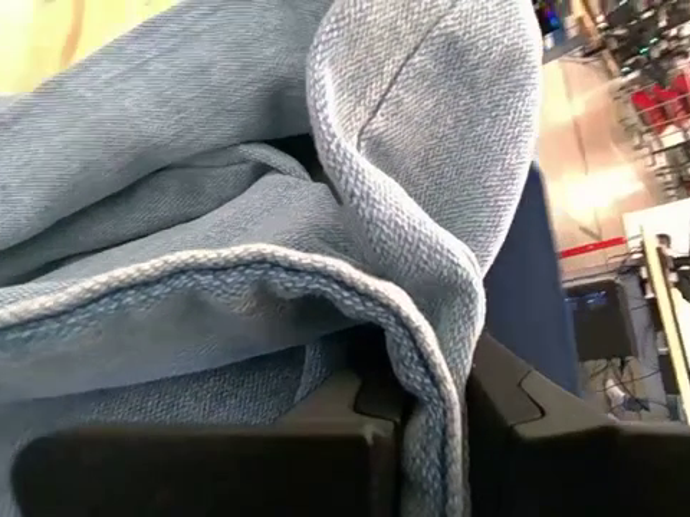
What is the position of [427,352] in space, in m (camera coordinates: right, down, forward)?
(0.013, 0.015, 0.073)

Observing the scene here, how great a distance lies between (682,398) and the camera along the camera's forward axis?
208.8cm

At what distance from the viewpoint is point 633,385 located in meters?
2.376

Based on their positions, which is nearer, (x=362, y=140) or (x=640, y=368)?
(x=362, y=140)

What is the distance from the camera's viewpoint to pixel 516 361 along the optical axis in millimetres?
76

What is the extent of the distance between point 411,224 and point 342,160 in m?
0.018

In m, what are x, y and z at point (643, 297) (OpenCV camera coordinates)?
(1.633, 0.216, 2.435)

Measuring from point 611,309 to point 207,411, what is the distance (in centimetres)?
283.0

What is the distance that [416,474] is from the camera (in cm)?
7.3

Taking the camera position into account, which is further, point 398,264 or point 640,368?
point 640,368

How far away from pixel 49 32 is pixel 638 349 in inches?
107.33

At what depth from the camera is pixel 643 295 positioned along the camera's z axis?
243.7 centimetres

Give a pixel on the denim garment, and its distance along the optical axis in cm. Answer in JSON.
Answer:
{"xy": [424, 376], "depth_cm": 7.3}

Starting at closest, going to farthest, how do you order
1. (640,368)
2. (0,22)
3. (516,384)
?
(516,384) < (0,22) < (640,368)

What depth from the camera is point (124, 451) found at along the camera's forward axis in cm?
3.5

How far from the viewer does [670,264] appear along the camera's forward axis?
2.386 m

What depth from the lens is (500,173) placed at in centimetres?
9.3

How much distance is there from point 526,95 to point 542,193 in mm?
488
